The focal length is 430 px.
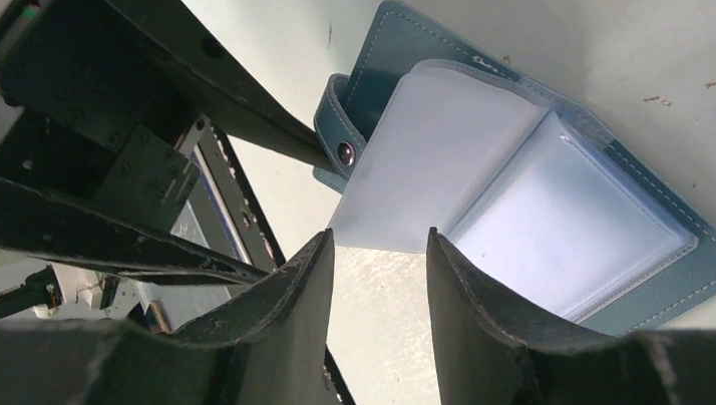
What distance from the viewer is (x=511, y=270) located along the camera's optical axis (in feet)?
0.60

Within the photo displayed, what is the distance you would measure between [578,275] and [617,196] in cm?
3.5

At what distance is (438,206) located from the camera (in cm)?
18.6

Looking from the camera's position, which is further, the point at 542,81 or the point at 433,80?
the point at 542,81

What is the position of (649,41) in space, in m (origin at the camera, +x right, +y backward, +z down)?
(0.096, -0.134, -0.053)

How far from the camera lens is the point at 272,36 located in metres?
0.30

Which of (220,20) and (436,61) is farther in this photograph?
(220,20)

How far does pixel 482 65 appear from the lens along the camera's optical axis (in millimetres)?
152

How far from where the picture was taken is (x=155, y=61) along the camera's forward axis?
0.17 meters

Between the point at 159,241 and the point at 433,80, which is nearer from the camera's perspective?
the point at 433,80

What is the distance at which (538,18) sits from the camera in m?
0.16

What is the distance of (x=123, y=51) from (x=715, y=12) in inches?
7.84

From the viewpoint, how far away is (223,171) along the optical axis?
0.41 metres

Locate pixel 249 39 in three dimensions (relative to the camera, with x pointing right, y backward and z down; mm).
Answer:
(-80, -320, -120)

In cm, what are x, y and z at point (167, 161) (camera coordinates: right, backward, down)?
(-8.5, -19.9, -1.8)

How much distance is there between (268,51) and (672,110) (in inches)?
9.86

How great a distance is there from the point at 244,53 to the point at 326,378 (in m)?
0.27

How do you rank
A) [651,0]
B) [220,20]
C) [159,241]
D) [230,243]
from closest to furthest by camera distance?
[651,0] → [159,241] → [220,20] → [230,243]

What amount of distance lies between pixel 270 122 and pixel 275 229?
0.19 meters

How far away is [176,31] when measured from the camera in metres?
0.16

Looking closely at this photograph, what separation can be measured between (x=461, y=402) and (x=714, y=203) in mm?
114

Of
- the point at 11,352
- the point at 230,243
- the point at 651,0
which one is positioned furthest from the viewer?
the point at 230,243

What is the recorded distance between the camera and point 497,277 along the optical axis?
0.19m
